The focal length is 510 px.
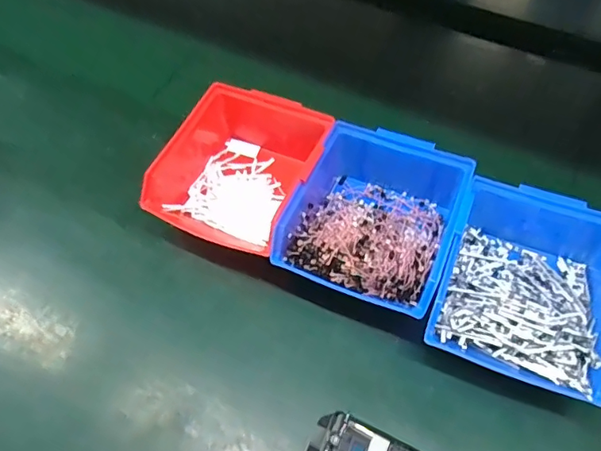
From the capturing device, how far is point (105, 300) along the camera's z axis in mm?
408

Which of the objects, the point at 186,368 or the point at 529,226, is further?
the point at 529,226

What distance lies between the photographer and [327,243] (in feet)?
1.265

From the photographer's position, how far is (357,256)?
0.384 metres

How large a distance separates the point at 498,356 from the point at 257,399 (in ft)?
0.565

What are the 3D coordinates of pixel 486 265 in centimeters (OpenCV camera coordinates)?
(15.3, 3.3, 41.2)

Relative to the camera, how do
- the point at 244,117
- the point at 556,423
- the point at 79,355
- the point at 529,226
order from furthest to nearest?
the point at 244,117 → the point at 529,226 → the point at 79,355 → the point at 556,423

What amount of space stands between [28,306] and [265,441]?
0.715 ft

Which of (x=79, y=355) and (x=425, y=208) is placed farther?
(x=425, y=208)

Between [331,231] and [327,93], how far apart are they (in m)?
0.892

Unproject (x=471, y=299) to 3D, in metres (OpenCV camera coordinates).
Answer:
(0.126, 0.055, 0.370)

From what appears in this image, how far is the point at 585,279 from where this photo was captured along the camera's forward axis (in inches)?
15.78

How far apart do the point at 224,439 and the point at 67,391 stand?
0.122 meters

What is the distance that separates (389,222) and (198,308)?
0.171 meters

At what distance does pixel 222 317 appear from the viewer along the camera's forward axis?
0.398 meters

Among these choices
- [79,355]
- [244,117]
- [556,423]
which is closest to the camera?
[556,423]

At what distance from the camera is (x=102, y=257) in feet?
1.395

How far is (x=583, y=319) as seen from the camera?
36.9 centimetres

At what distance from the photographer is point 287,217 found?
14.91 inches

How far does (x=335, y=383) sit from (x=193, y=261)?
15.5 centimetres

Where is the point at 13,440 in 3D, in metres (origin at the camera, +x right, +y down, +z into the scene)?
(-0.196, 0.147, 0.350)

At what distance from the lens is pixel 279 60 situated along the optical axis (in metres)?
1.231
